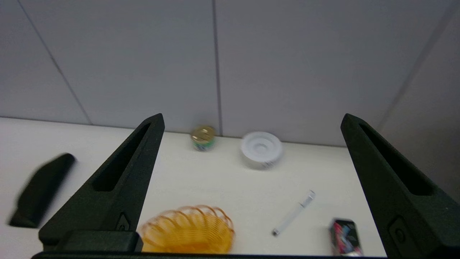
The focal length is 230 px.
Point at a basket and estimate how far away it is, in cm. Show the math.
Location: (192, 229)
Edge pixels: (141, 228), (233, 229)
Size in pixels = √((233 - 141)² + (229 - 228)²) = 92 px
Physical size ≈ 17.5 cm
Depth = focal length × physical size / size in pixels = 230 × 17.5 / 92 = 43.8 cm
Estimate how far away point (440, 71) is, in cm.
45.0
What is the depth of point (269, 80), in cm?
51.6
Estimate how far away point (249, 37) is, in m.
0.452
